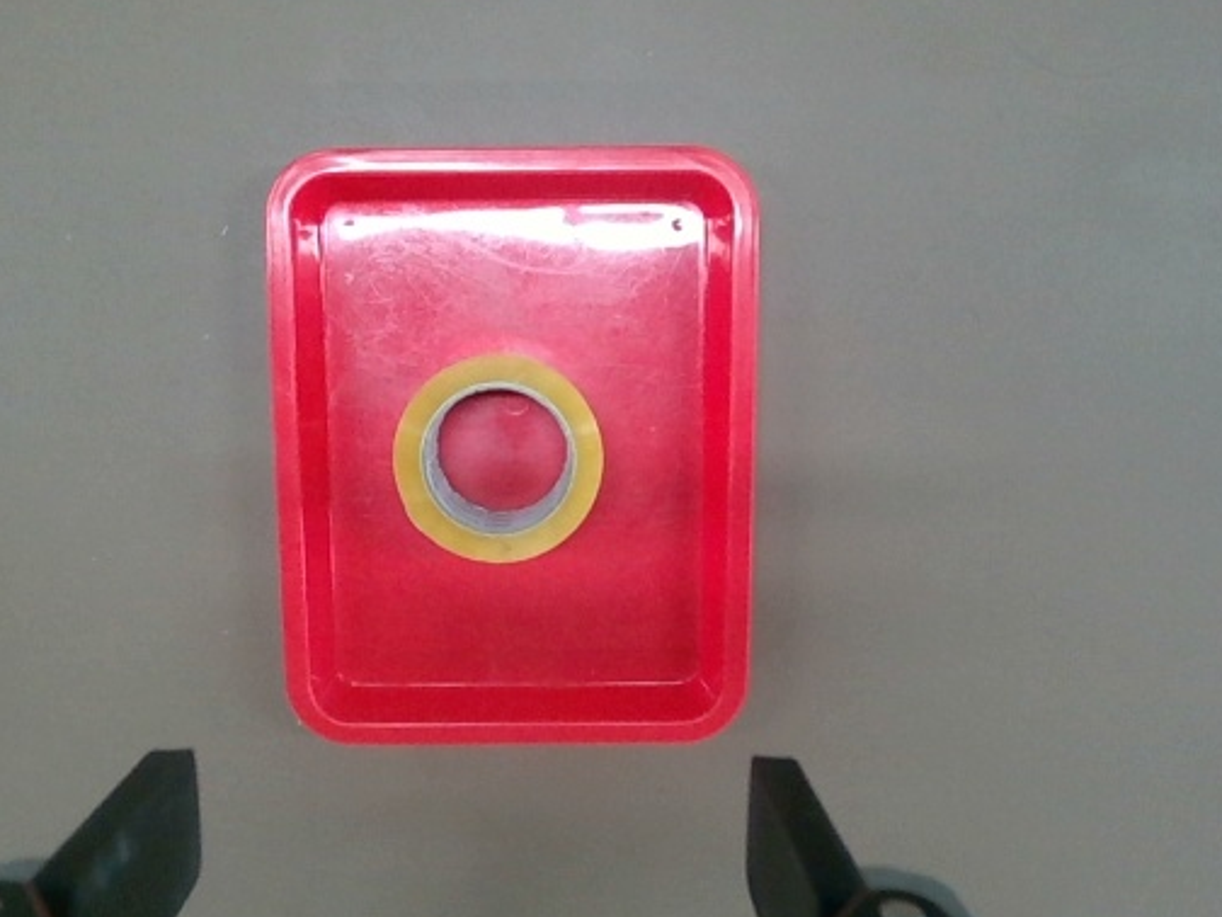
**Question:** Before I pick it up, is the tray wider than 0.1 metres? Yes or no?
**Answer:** yes

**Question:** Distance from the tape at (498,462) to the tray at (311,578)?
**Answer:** approx 0.13 metres

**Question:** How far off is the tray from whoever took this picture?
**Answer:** That's 0.54 metres.

